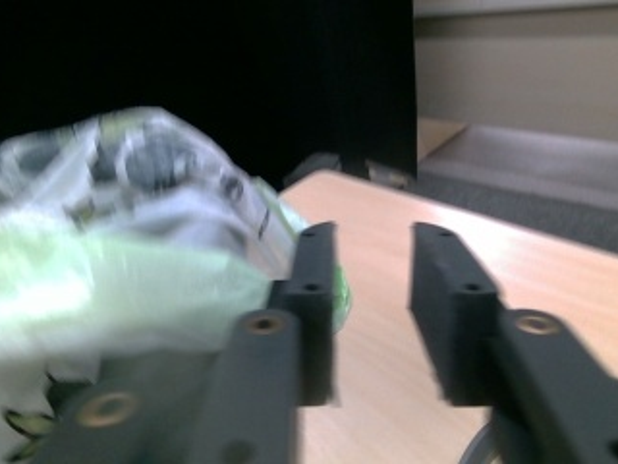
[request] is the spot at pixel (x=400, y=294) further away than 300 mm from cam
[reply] yep
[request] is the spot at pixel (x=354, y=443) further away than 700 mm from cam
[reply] nope
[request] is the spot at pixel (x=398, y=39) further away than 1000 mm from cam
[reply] yep
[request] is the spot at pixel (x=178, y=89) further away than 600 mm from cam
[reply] yep
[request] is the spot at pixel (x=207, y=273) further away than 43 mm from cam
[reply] yep
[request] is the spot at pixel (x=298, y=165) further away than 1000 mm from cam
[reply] yep
